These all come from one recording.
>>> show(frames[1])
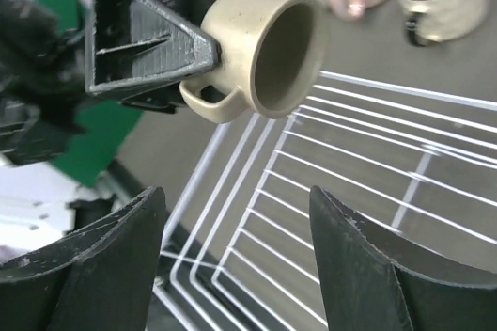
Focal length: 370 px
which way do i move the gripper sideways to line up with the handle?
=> right
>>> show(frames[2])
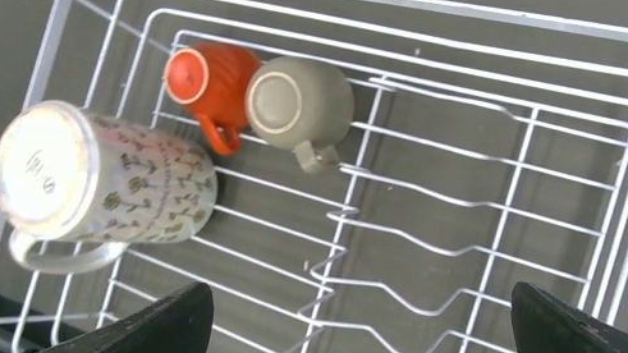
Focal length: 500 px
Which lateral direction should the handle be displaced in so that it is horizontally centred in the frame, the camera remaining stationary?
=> right
